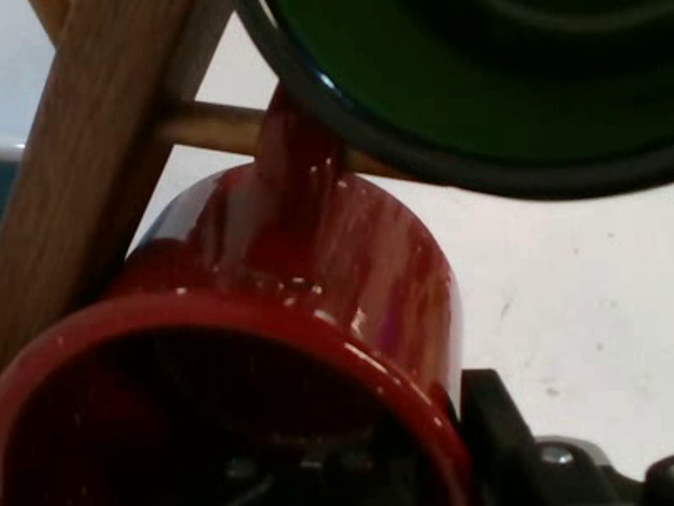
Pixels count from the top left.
Prompt: At what distance from the camera does the peg at (212, 125) appear? I need it in m.
Response: 0.181 m.

Prompt: If I drew a straight line from the red mug at (228, 408) to the peg at (212, 125), how long would it be? I need it in m.
Response: 0.084 m.

Prompt: depth of the red mug at (228, 408)
I need it in m.
Response: 0.239 m.

Prompt: From the camera, how far is point (455, 451)? I need it in m.
Response: 0.158 m.

Prompt: Work out how far point (551, 177) is from the camera's viewpoint. I need it in m.
Response: 0.132 m.

